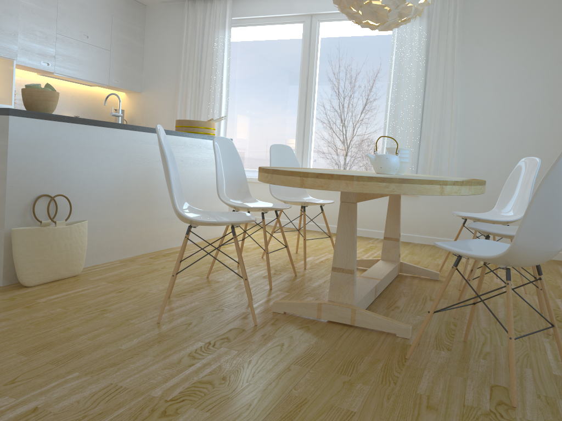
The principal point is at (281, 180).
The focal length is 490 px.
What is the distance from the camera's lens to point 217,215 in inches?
99.5

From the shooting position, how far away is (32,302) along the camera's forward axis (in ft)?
7.75

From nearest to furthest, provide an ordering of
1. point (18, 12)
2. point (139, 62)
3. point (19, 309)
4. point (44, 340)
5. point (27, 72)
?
point (44, 340), point (19, 309), point (18, 12), point (27, 72), point (139, 62)

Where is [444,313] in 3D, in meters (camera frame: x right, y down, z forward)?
(0.88, 0.72, 2.62)

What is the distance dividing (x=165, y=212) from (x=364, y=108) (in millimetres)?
2607

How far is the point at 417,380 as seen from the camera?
1.76 m

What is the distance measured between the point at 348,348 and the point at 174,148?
239cm

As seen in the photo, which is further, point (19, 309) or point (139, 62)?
point (139, 62)

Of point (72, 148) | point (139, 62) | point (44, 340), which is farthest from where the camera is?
point (139, 62)

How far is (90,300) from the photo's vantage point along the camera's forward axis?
244 cm

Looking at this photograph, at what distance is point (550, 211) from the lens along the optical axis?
5.35ft

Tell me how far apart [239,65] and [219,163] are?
3.14 metres

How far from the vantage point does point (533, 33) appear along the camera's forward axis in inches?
182

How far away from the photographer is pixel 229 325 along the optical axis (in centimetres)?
221

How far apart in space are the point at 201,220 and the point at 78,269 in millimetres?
1162

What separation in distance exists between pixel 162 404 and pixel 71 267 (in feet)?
5.31

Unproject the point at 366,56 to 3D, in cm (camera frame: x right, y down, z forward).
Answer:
(95, -136, 535)

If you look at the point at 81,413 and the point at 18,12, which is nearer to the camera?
the point at 81,413

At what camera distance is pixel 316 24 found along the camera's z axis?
18.2 feet

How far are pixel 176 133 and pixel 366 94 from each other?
2.36m

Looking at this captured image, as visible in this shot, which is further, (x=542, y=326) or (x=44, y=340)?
(x=542, y=326)

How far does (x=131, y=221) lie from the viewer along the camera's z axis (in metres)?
3.49

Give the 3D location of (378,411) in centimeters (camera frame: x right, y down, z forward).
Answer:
(30, 72, 152)
